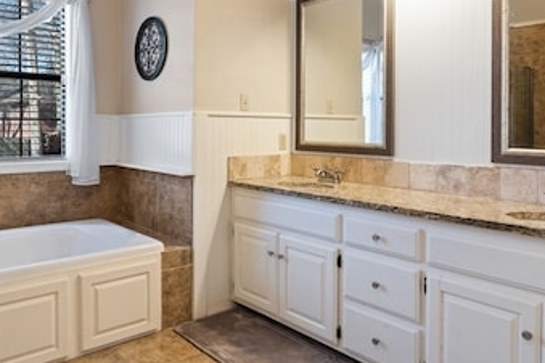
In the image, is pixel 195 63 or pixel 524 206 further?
pixel 195 63

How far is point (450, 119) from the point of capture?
8.26 feet

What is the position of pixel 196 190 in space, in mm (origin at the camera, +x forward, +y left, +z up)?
(2817, 467, -47)

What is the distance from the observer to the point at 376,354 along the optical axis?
7.69 ft

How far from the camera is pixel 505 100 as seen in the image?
2315 mm

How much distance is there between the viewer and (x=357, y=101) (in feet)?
9.60

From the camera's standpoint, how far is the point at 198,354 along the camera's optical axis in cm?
255

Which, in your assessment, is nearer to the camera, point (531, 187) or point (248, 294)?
point (531, 187)

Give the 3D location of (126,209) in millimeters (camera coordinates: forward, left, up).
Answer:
(3424, 1100, -204)

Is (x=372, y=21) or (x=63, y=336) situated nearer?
(x=63, y=336)

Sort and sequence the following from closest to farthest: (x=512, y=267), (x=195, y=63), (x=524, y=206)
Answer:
(x=512, y=267) → (x=524, y=206) → (x=195, y=63)

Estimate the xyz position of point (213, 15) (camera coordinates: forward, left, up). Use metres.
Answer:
(2.74, 0.37, 1.03)

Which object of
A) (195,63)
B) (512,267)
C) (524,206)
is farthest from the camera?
(195,63)

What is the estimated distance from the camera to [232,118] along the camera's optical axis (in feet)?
9.65

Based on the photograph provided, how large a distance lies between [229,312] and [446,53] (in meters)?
1.99

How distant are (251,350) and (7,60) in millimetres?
2440

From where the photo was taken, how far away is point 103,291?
8.21 ft

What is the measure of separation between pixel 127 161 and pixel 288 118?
4.01 feet

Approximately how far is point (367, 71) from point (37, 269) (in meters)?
2.14

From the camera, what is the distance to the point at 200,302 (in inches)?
116

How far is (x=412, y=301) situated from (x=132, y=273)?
4.76 feet

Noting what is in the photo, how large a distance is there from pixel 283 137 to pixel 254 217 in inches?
26.6

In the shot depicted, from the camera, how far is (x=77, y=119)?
308 centimetres
